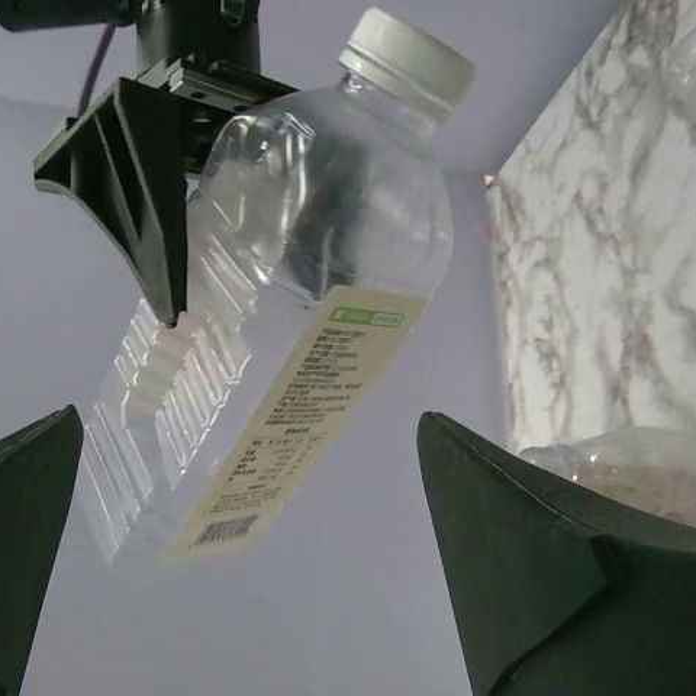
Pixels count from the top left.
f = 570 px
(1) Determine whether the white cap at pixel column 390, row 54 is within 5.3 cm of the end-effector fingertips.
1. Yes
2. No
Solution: 2.
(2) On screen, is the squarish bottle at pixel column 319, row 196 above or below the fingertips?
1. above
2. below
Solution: 1.
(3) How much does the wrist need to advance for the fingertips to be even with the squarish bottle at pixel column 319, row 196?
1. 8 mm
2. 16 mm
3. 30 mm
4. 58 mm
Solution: 4.
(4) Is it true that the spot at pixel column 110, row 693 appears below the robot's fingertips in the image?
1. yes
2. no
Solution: 1.
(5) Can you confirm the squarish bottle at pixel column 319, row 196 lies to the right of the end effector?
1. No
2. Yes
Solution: 2.
